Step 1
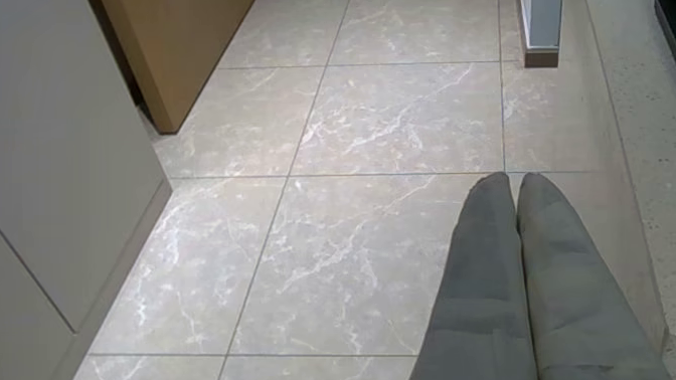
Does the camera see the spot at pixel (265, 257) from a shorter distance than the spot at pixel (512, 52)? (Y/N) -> Y
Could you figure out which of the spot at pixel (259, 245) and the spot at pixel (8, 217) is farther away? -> the spot at pixel (259, 245)
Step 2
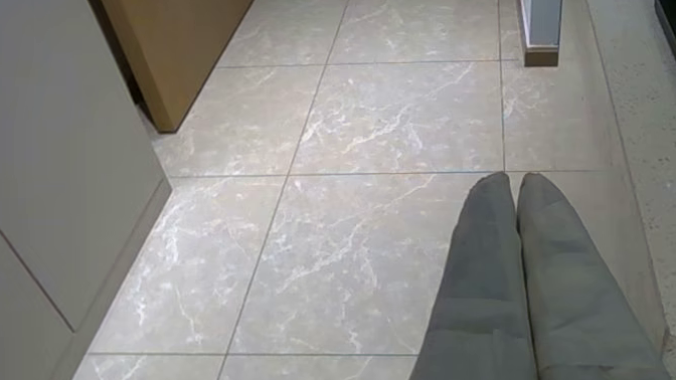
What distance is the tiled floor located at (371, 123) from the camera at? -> ~7.0 ft
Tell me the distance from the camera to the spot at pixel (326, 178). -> ~6.3 ft
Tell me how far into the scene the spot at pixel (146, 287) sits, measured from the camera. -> ~5.4 ft
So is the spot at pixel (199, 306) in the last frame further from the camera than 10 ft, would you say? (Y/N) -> N
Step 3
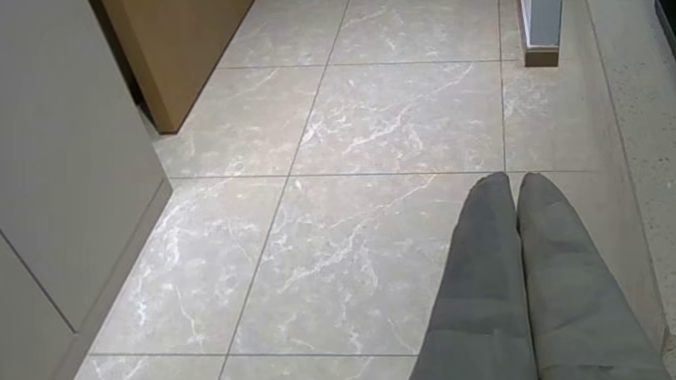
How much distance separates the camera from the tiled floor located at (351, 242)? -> ~5.6 ft
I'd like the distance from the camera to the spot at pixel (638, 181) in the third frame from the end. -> ~1.4 ft
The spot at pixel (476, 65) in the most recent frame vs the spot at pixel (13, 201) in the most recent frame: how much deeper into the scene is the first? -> ~3.2 ft
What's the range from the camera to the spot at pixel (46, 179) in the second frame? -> ~4.6 ft
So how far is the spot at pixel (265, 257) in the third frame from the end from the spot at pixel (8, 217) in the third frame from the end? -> ~1.9 ft
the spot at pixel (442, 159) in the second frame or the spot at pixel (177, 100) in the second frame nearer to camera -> the spot at pixel (442, 159) in the second frame
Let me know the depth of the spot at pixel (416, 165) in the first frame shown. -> ~6.3 ft
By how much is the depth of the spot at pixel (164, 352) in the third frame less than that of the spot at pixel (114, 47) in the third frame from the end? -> 1.9 ft
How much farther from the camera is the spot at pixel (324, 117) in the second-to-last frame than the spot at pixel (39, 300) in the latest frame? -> 2.7 ft
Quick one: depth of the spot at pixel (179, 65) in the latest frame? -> ~7.4 ft
